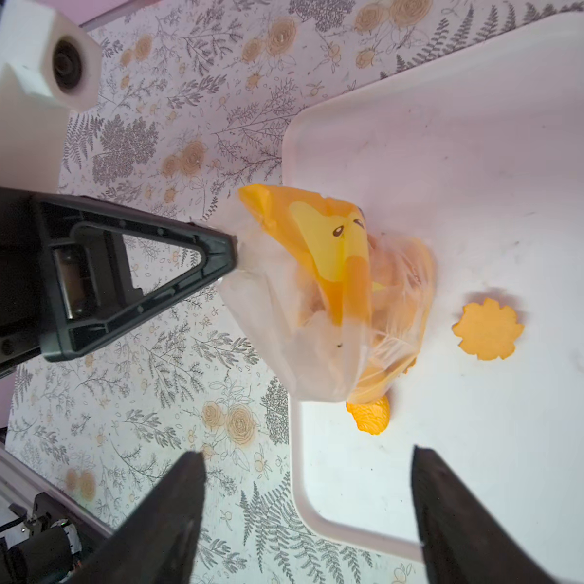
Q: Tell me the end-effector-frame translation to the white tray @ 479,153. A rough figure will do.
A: Right: 0.14 metres / up: 0.06 metres / forward: 0.23 metres
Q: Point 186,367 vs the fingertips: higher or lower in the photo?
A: Higher
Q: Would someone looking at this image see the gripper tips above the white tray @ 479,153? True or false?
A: False
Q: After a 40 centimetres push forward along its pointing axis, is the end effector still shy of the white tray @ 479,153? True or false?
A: False
